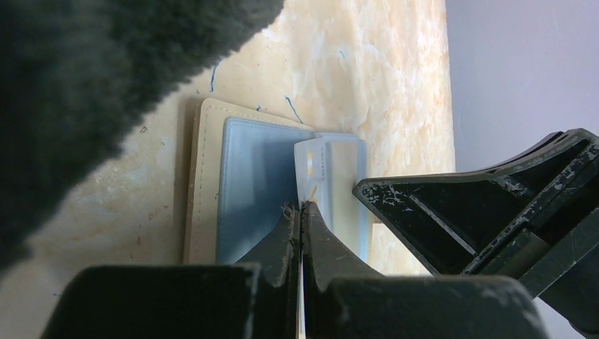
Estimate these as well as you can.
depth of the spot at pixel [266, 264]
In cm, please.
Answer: 8.0
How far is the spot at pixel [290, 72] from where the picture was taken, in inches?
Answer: 6.7
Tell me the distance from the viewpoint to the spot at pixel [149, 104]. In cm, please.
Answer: 11.0
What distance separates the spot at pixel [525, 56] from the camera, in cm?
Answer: 44.7
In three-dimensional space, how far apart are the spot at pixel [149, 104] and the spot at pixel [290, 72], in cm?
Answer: 8.1
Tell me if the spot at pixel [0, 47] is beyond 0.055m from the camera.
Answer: yes
